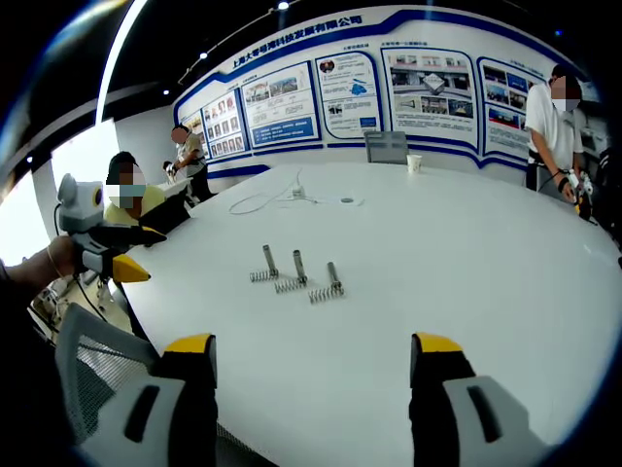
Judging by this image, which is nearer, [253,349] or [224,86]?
[253,349]

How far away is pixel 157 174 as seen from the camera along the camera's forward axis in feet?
11.045

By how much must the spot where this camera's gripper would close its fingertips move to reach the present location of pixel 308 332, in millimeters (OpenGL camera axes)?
(-12, -58, -123)

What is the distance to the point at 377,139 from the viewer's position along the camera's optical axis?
1.703m

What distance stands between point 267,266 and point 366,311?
20.8 cm

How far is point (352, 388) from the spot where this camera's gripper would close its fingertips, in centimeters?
11.4

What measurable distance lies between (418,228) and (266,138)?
108.48 inches

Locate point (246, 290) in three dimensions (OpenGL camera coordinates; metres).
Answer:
(-0.117, -0.086, -0.331)

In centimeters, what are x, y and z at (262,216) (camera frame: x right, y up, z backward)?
(-15.6, 7.2, -60.0)

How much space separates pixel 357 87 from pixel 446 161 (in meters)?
1.227

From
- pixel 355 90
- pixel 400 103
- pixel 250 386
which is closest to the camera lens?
pixel 250 386

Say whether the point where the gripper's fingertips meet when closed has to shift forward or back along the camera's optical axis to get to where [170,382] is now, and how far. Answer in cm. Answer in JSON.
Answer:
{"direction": "back", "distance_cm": 7.0}

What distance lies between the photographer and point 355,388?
0.568 ft

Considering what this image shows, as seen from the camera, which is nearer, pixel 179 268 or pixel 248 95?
pixel 179 268

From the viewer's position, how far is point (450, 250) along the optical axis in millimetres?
342

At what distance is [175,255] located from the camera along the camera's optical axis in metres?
0.474

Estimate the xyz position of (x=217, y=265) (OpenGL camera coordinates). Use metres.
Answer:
(-0.212, -0.054, -0.407)

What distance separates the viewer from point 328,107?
1.981 m

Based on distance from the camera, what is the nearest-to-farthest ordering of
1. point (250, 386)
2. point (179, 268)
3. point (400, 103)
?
point (250, 386)
point (179, 268)
point (400, 103)

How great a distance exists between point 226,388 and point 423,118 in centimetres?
232.0

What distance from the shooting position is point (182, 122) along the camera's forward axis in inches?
126.07

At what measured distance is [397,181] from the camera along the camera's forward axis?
74.1 cm

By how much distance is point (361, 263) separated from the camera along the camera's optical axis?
356 millimetres

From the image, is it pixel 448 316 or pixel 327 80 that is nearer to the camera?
pixel 448 316

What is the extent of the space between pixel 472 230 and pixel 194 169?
2.673 metres

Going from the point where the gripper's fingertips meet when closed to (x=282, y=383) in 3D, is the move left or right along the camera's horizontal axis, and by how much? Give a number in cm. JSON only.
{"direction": "left", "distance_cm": 4.0}

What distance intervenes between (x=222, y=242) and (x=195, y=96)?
403.4 cm
